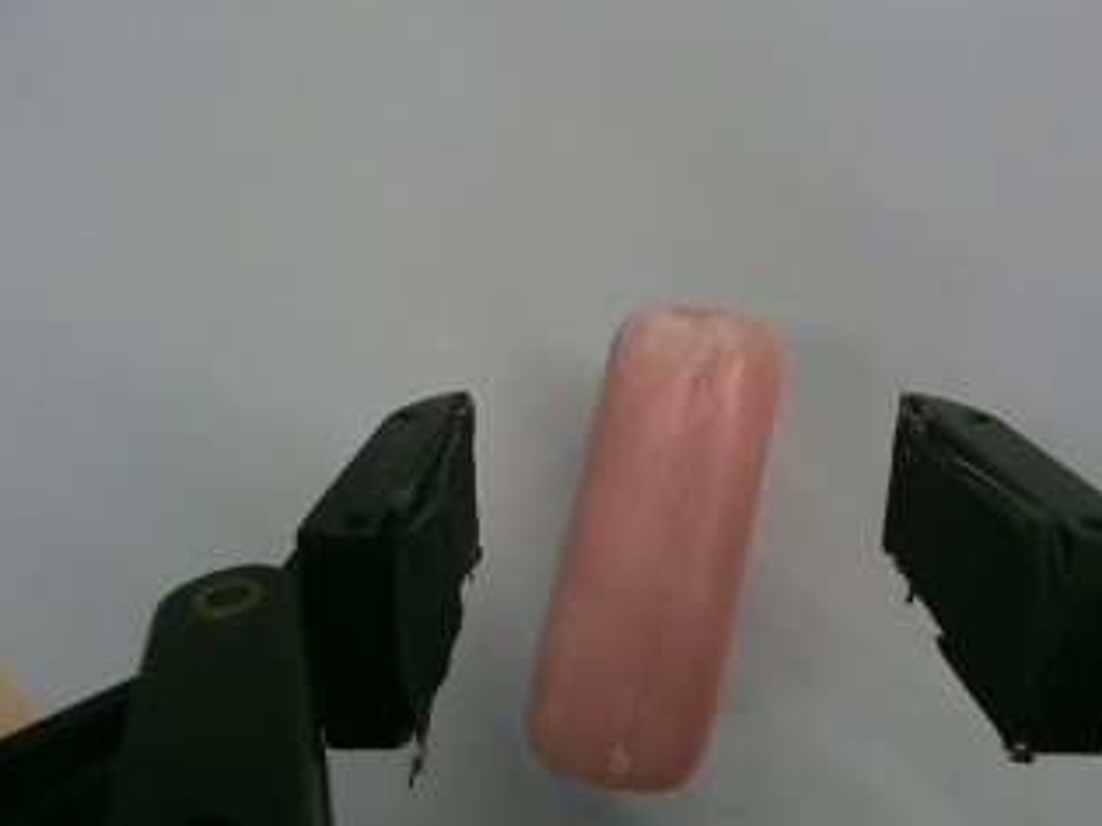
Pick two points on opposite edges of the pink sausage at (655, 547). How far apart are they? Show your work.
Physical span ≈ 2.7 cm
Endpoints: (570, 529), (741, 565)
Span in pixels = √((741 − 570)² + (565 − 529)²) = 175 px
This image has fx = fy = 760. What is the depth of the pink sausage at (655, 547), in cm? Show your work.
Depth = focal length × physical span / span in pixels = 760 × 2.7 / 175 = 11.7 cm
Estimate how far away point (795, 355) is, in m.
0.177
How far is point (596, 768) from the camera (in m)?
0.111
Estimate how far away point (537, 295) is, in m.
0.185
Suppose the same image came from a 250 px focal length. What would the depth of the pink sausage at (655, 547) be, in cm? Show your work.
Depth = focal length × physical span / span in pixels = 250 × 2.7 / 175 = 3.9 cm
